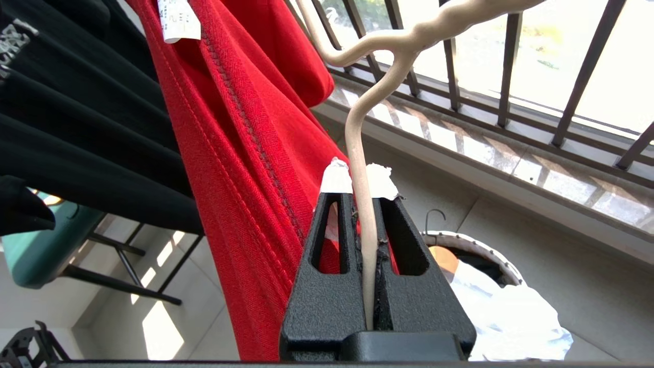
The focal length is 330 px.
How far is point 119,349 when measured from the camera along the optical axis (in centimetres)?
156.1

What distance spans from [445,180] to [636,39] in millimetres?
709

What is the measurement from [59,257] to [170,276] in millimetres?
554

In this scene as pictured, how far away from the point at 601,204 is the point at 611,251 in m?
0.244

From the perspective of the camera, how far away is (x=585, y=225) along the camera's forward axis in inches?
33.43

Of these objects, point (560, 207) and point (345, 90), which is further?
point (345, 90)

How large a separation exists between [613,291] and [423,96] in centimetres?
74.2

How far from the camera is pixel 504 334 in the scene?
2.144 ft

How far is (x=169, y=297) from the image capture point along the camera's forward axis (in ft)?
4.823

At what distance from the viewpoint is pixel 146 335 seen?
1522 mm

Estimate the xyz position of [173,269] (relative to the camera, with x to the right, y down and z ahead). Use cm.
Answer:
(-71.3, 38.7, 152.4)

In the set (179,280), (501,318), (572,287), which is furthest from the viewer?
(179,280)

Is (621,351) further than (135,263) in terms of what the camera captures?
No

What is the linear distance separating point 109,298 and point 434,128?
5.972ft

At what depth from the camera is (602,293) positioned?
88.7cm

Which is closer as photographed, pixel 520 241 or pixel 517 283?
pixel 517 283

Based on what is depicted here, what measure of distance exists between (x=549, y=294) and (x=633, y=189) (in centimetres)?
37.2

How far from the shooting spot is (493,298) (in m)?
0.692

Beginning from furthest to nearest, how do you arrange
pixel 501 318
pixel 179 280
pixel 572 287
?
pixel 179 280
pixel 572 287
pixel 501 318

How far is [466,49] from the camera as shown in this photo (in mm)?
775

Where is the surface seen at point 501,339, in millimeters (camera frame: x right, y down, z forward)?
(345, 305, 652)

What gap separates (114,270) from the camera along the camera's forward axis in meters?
1.711

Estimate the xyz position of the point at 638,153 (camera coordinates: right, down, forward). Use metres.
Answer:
(0.632, -0.066, 0.665)
